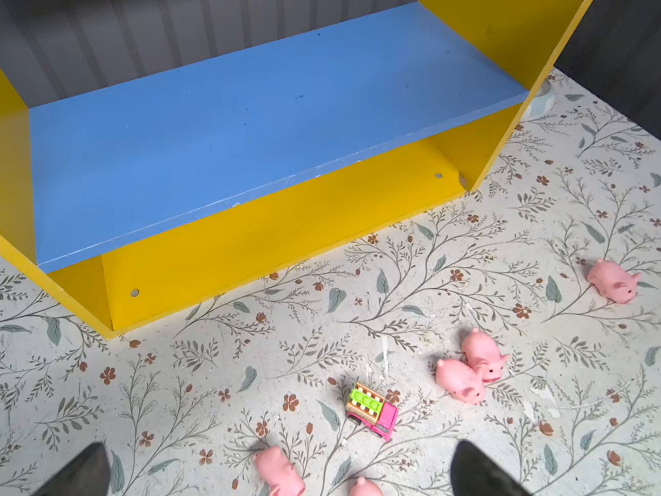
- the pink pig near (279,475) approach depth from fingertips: 13 centimetres
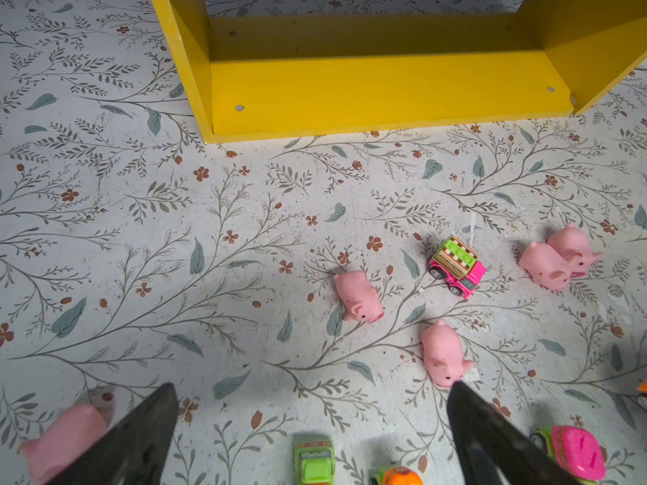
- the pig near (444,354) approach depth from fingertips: 10 centimetres
